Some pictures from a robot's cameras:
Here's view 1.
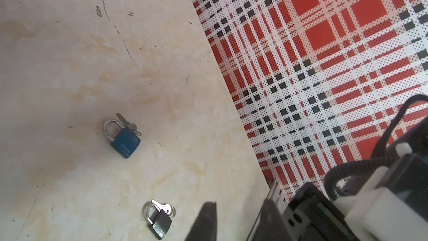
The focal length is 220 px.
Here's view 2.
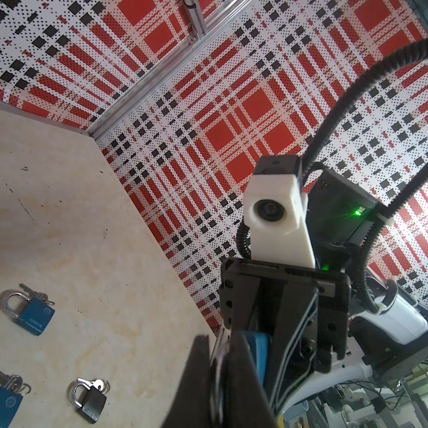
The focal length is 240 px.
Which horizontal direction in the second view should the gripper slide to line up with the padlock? left
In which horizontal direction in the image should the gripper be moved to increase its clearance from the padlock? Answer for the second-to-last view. right
